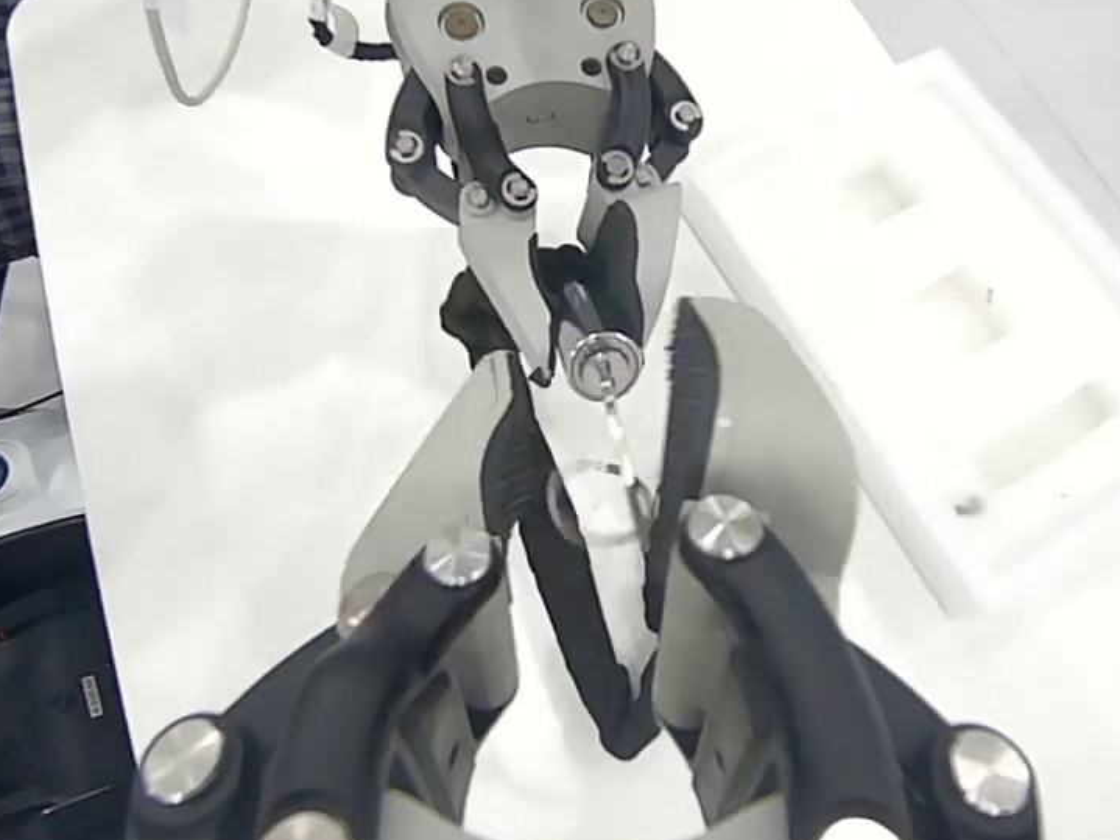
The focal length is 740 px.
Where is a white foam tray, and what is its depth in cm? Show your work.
Position in the image: (1016, 391)
Edge pixels: (817, 111), (1112, 536)
Size in pixels = sqrt((1112 - 817)**2 + (536 - 111)**2) = 517 px
True size ~ 30.9 cm
Distance from the camera = focal length * true size / size in pixels = 740 * 30.9 / 517 = 44.2 cm
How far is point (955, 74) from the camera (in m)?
0.481
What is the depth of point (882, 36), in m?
1.341
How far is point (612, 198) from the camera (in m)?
0.204
